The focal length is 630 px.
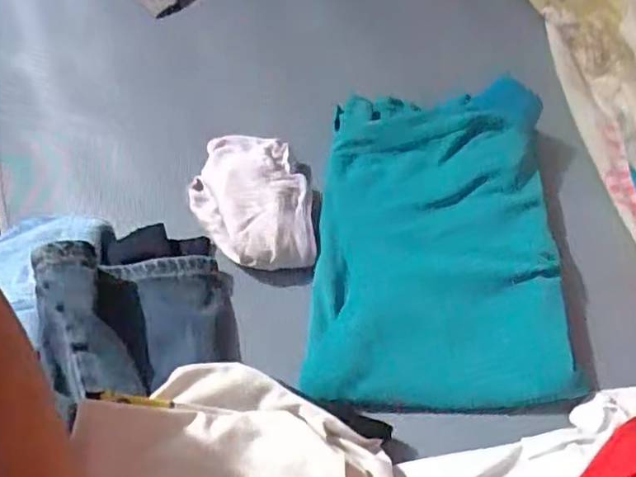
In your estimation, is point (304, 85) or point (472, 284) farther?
point (304, 85)

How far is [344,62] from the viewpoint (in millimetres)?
1217

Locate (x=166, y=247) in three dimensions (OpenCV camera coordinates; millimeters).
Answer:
(-129, 8, 551)

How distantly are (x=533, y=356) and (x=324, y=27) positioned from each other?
0.756 m

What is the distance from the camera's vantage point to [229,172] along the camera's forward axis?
0.594 metres

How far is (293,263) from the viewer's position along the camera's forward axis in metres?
0.552

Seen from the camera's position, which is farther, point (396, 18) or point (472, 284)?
point (396, 18)

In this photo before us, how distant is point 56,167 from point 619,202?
1020mm

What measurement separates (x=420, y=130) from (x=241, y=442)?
345 mm

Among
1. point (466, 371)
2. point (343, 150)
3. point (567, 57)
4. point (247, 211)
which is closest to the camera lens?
point (466, 371)

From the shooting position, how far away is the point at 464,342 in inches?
20.18

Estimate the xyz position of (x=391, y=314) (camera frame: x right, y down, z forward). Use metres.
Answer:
(0.061, 0.064, 0.525)

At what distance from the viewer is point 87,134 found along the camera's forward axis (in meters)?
1.201

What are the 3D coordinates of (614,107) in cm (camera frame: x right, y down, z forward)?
(31.5, -13.9, 65.5)

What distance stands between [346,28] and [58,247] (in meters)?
0.764

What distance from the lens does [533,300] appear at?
519mm

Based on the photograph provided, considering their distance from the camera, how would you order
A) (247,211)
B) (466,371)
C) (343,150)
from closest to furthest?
(466,371), (247,211), (343,150)

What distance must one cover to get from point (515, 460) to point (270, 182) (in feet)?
1.012

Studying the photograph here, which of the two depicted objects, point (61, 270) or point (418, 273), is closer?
point (61, 270)

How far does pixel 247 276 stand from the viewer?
0.560m

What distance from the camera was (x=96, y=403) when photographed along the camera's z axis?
395mm

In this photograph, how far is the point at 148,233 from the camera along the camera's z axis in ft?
1.831

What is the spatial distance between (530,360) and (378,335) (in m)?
0.122
